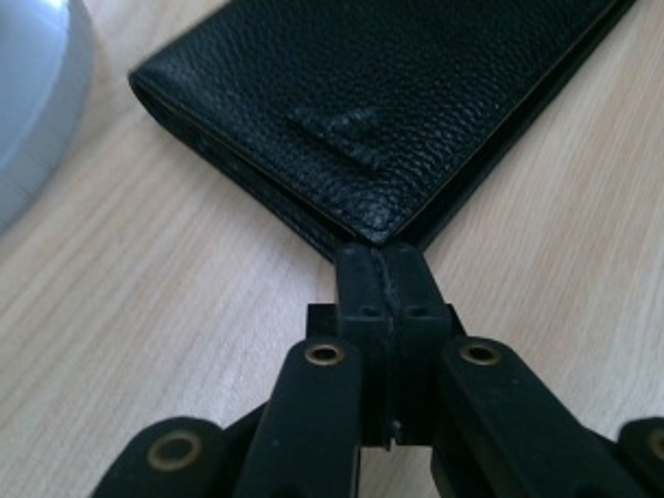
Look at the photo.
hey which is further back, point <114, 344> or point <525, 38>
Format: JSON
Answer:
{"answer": "point <525, 38>"}
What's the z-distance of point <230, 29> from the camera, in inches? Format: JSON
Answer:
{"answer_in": 5.5}
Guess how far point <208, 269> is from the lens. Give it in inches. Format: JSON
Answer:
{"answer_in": 5.0}
